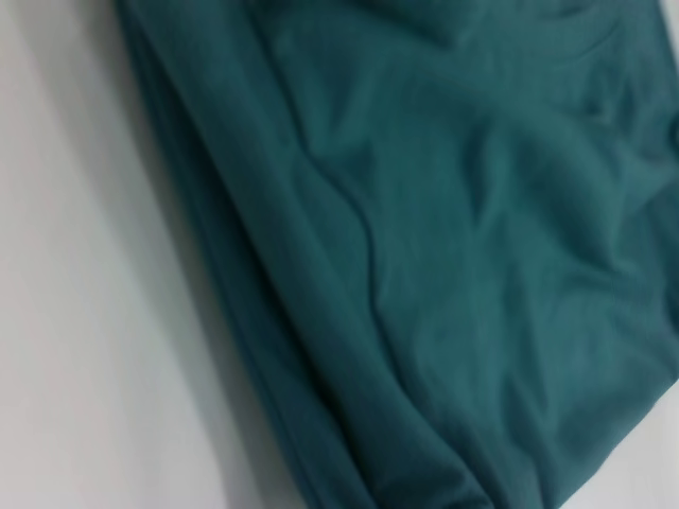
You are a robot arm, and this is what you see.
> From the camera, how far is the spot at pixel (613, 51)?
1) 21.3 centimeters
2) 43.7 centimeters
2) 43.7 centimeters
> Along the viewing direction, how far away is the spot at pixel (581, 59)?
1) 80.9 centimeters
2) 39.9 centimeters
2) 39.9 centimeters
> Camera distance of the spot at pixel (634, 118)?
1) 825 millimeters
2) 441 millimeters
2) 441 millimeters
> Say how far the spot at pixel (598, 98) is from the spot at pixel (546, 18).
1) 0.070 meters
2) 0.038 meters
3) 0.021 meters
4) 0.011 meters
1) 0.070 meters
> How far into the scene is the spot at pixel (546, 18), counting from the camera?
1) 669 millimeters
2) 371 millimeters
2) 371 millimeters
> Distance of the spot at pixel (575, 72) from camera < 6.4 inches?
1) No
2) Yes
1) No
